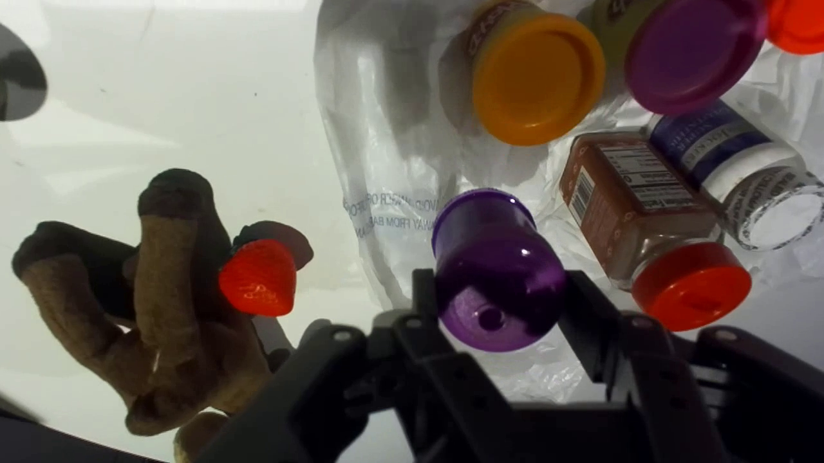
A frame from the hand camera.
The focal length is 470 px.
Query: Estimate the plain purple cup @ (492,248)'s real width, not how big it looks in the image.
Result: roughly 0.042 meters
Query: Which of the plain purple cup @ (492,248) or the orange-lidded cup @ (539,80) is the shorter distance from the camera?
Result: the plain purple cup
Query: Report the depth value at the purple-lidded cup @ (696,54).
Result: roughly 0.182 meters
